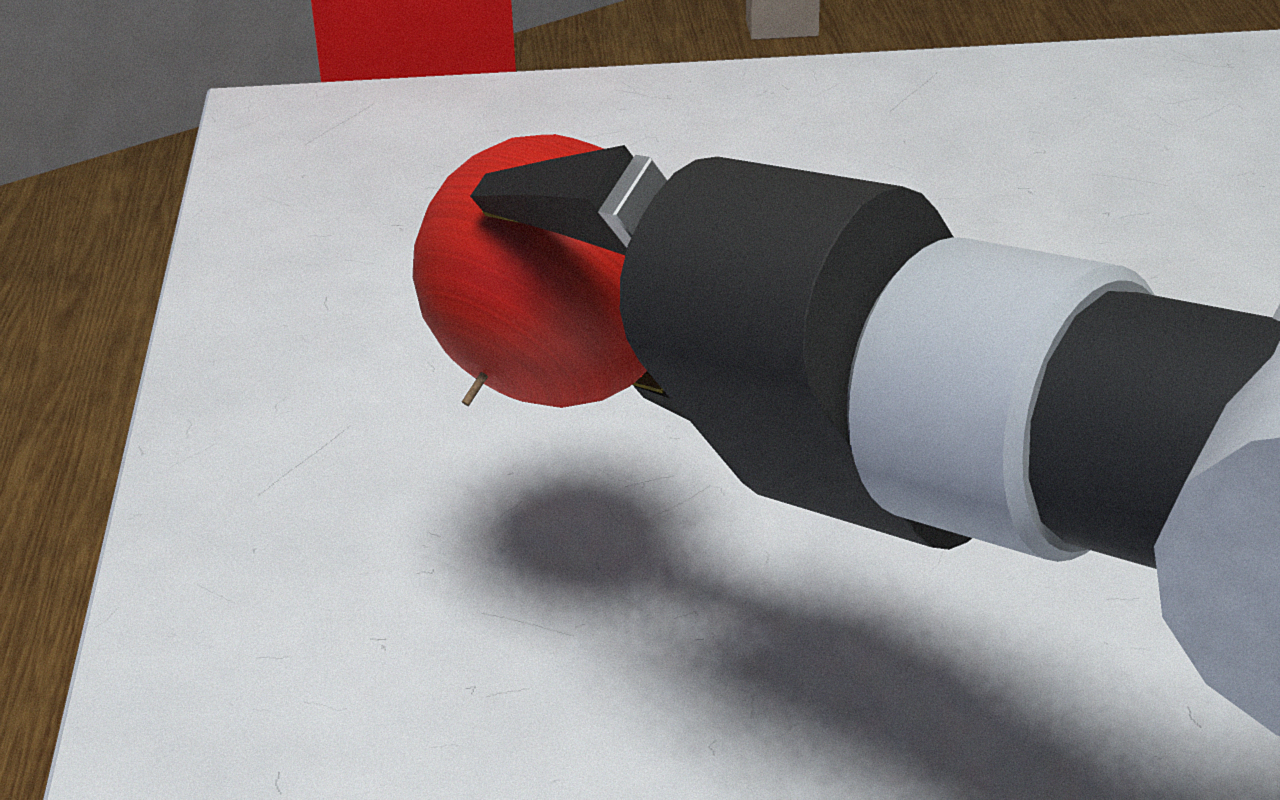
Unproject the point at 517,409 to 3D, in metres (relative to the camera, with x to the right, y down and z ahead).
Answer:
(-0.045, 0.004, 0.757)

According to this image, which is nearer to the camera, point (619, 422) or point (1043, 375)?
point (1043, 375)

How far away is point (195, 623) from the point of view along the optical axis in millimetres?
660

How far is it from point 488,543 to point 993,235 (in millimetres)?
285

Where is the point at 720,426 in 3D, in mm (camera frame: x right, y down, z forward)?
(20, 7, 516)

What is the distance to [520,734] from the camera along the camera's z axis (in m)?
0.613

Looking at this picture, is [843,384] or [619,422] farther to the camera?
[619,422]

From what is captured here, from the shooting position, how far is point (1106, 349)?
17.22 inches

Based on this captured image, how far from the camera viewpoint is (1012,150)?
920 millimetres

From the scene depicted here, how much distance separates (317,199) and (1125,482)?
1.768ft

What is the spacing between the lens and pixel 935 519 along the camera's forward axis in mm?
475

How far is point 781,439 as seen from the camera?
1.641ft

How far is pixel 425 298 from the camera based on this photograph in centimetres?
57.2

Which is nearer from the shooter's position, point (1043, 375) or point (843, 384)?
point (1043, 375)

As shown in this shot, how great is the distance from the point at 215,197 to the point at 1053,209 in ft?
1.201

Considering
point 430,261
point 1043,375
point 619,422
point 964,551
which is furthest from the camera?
point 619,422

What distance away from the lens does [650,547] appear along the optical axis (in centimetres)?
68.7

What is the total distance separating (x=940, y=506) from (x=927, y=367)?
3.4cm

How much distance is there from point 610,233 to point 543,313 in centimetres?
5.4

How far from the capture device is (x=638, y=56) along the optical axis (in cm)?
314.9

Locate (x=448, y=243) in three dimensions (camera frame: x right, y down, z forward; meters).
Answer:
(-0.053, -0.043, 0.560)

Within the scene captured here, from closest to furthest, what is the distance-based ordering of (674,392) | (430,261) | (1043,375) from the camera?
1. (1043,375)
2. (674,392)
3. (430,261)

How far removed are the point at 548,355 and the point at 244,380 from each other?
25.4cm
